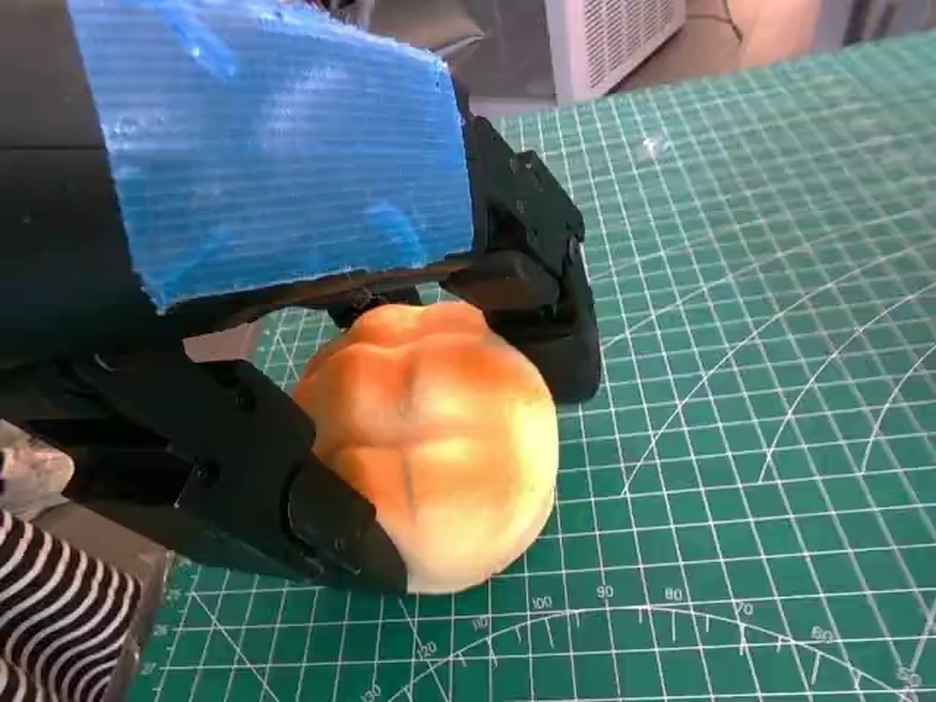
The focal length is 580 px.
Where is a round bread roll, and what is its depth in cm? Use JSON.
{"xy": [432, 439], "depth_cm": 9.2}
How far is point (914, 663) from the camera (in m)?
0.132
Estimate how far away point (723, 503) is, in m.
0.169
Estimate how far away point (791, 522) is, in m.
0.160
